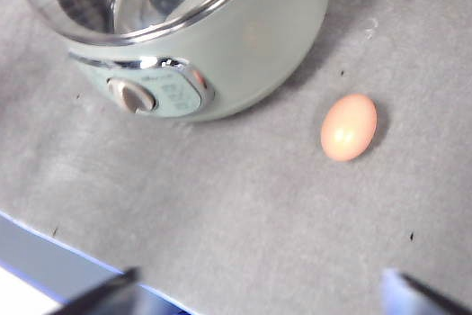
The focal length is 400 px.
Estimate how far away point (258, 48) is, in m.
0.32
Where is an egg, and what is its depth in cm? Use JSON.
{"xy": [350, 123], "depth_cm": 33.3}
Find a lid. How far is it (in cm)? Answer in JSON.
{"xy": [102, 14], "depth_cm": 40.8}
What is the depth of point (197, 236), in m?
0.38
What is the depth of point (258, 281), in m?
0.35
